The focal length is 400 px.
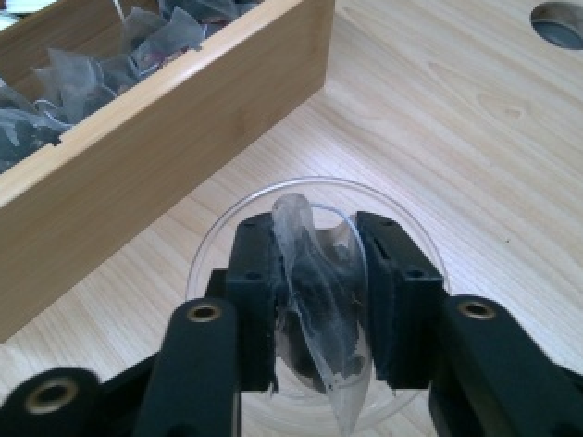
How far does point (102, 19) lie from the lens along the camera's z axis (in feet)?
0.655

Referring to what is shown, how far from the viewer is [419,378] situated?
8.0 cm

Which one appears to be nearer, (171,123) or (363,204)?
(171,123)

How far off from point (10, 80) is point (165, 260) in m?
0.112

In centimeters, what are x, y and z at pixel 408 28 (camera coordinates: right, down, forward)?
(8.2, -13.4, 28.5)

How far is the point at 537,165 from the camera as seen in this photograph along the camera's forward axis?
0.783 feet

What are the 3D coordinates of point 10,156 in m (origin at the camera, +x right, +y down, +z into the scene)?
(-0.115, -0.025, 0.159)

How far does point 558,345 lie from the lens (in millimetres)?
195

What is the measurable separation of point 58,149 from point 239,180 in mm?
100

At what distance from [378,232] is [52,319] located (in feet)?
0.575

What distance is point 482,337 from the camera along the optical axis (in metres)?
0.063

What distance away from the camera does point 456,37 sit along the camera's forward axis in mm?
282

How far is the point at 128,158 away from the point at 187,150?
3.5 centimetres

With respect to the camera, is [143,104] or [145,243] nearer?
[143,104]

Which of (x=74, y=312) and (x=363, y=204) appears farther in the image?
(x=363, y=204)

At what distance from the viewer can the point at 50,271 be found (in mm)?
179

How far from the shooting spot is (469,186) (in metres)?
0.231

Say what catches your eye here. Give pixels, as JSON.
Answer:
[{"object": "clear glass", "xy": [211, 252]}]
